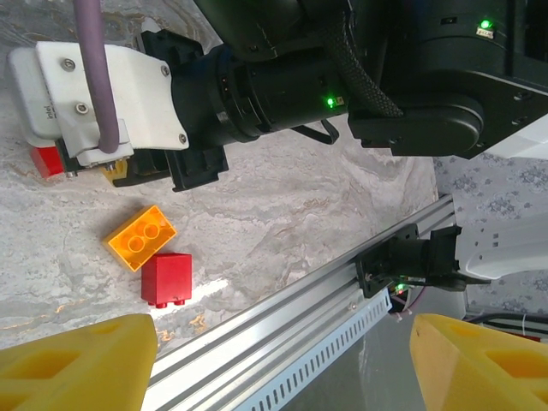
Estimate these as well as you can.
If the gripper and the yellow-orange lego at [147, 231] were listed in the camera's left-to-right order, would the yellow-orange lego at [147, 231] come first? yes
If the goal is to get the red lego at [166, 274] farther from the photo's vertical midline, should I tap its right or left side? right
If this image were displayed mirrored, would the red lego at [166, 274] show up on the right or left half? right
